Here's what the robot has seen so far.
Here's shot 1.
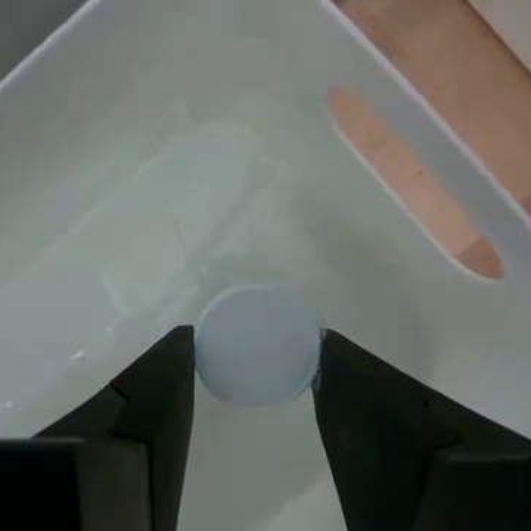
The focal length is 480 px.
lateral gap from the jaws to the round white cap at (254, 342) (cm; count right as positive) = -0.2
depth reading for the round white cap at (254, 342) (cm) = 9.8
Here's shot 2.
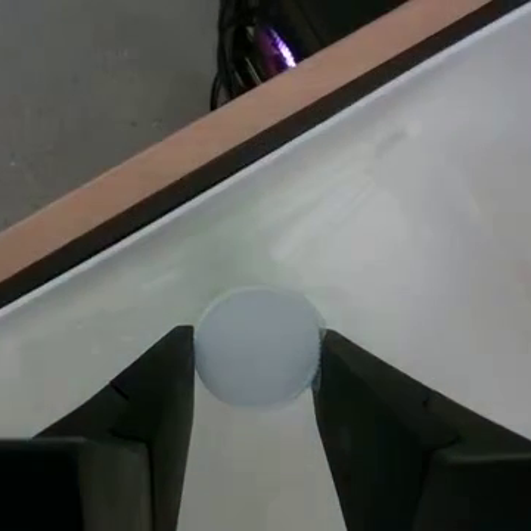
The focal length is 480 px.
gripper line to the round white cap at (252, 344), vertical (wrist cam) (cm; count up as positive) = 0.8
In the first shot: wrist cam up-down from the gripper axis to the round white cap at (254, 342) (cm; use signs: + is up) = 0.8
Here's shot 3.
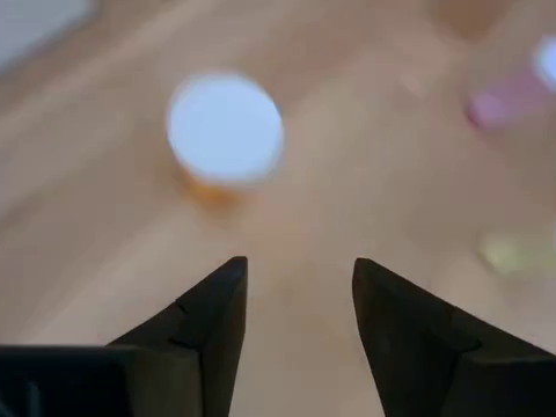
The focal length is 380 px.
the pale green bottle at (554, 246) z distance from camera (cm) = 25.3
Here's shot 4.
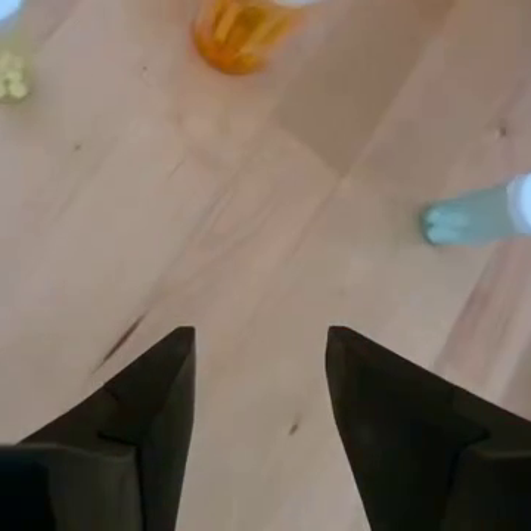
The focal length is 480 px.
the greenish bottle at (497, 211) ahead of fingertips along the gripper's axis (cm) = 9.9
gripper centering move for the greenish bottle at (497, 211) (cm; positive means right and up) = [10.8, 1.1]
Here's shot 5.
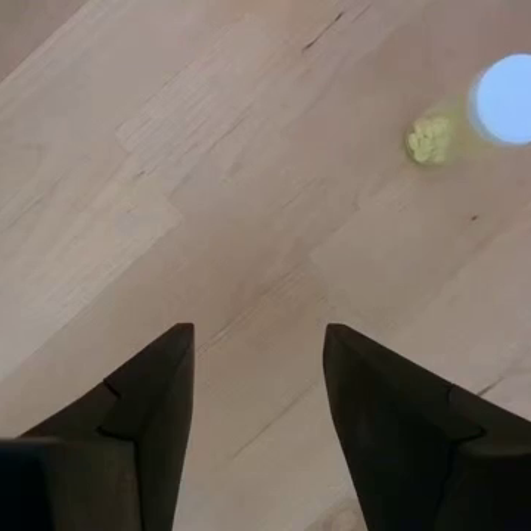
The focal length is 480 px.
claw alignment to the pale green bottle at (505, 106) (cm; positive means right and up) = [7.8, 5.3]
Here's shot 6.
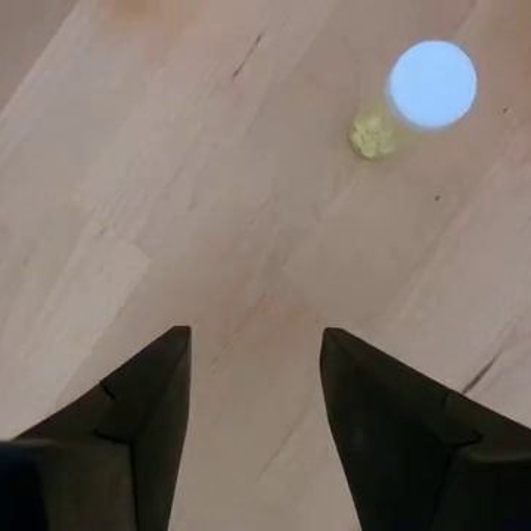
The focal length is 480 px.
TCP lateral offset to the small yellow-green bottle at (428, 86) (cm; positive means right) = 5.6
